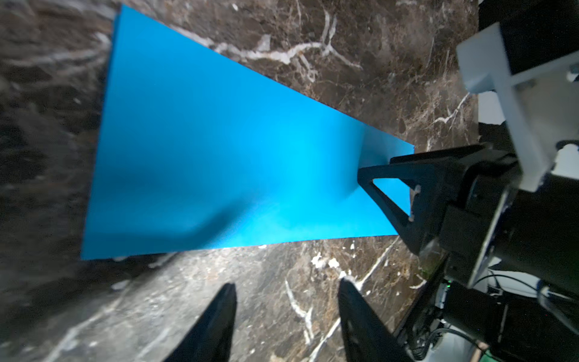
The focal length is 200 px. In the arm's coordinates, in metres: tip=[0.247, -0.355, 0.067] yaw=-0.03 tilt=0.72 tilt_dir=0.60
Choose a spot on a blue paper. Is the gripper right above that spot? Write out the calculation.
Blue paper: pixel (228, 161)
Spot straight below the gripper: (241, 251)
Gap right in the picture: about -0.009 m
Gap up in the picture: about 0.057 m
Picture right, in the arm's axes = (cos(yaw), sin(yaw)) = (cos(-0.03), sin(-0.03)) = (1.000, -0.030)
Picture up, in the arm's axes = (-sin(yaw), cos(yaw)) = (0.030, 1.000)
Move = gap right * picture right + gap up * picture up = -0.009 * (1.000, -0.030) + 0.057 * (0.030, 1.000) = (-0.007, 0.057) m
Target = tip + move = (0.247, -0.355) + (-0.007, 0.057) = (0.240, -0.298) m
Length of the move = sqrt((-0.007)^2 + 0.057^2) = 0.057 m
Lined up (within 0.02 m)? 0.057 >= 0.02, so no
